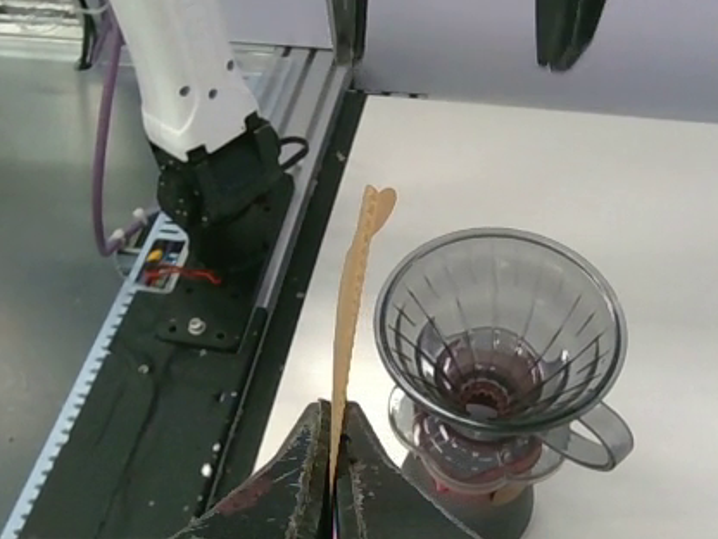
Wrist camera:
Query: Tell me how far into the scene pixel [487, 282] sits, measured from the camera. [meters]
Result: About 0.329 m
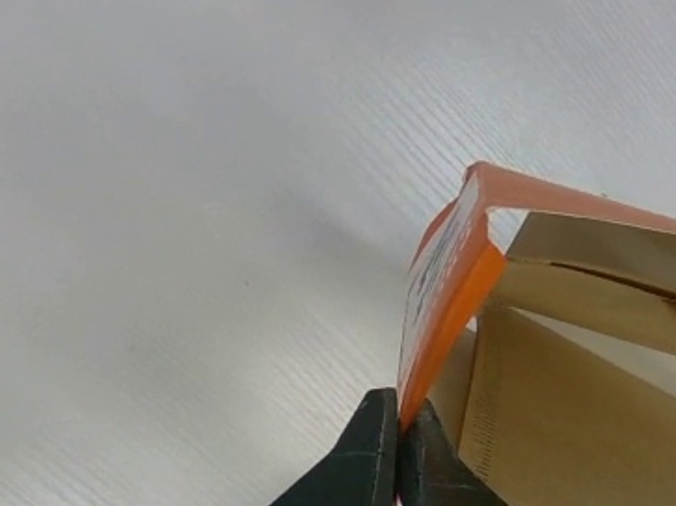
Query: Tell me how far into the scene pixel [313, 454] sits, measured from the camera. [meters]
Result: About 0.357 m
